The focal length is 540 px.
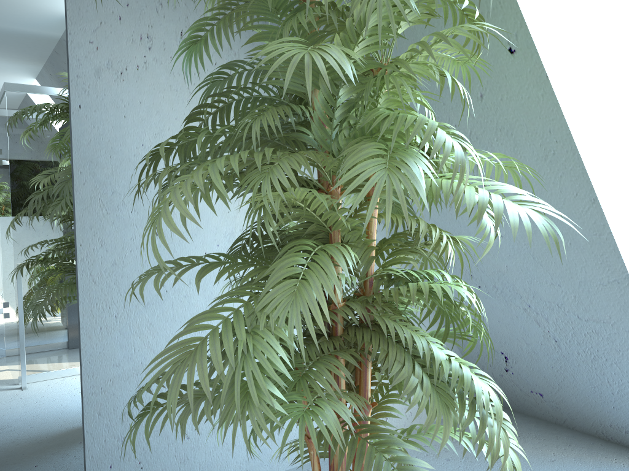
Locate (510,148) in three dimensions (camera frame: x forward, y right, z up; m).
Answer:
(1.87, 0.67, 0.30)

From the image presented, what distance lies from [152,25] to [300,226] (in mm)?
1325

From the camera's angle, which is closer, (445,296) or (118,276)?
(445,296)

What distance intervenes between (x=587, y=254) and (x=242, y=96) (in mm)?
1379

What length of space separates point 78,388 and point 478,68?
176 cm

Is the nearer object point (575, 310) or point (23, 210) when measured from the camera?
point (23, 210)

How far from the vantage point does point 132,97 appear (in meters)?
2.03

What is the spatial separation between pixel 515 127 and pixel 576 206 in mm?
346

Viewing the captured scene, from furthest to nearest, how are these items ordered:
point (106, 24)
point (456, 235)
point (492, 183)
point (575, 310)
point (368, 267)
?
1. point (456, 235)
2. point (575, 310)
3. point (106, 24)
4. point (368, 267)
5. point (492, 183)

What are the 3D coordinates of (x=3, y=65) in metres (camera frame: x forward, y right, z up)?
(1.81, -1.03, 0.57)

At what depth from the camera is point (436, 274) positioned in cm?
121

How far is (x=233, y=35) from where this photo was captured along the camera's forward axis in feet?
4.60

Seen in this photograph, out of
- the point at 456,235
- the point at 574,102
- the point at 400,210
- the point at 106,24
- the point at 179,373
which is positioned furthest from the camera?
the point at 456,235

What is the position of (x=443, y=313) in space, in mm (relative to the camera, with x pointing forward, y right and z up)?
(1298, 308, -187)

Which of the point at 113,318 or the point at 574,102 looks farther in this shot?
the point at 113,318

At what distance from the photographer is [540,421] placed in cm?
292

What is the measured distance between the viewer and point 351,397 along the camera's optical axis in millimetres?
1052

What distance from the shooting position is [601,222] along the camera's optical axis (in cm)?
182

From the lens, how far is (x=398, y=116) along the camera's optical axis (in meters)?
0.95

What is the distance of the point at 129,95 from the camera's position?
2024mm

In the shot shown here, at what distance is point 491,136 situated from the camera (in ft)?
6.21

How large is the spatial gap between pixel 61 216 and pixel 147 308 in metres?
0.46

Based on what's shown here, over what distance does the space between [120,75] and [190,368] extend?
148cm
